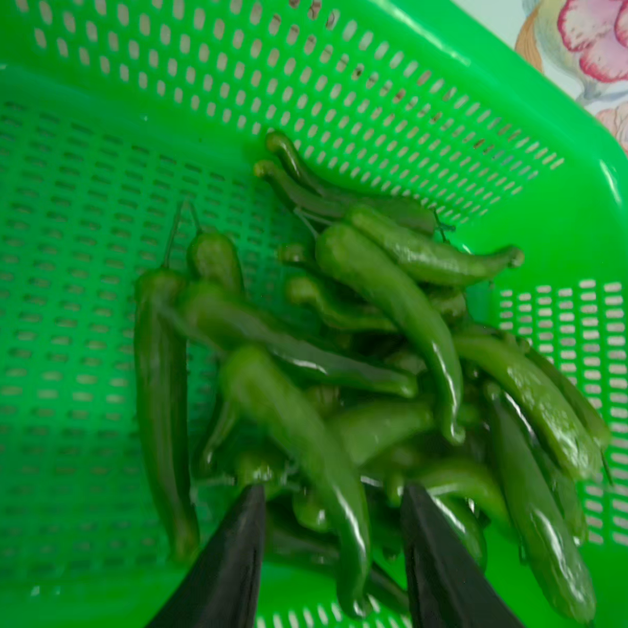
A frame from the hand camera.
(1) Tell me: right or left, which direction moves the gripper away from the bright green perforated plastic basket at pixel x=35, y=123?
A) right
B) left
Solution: A)
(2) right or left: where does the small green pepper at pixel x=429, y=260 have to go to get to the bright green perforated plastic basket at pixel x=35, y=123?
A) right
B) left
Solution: B)
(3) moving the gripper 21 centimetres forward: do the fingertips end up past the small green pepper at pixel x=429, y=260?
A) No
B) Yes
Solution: B)
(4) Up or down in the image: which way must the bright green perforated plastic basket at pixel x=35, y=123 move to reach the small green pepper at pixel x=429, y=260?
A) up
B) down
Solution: B)
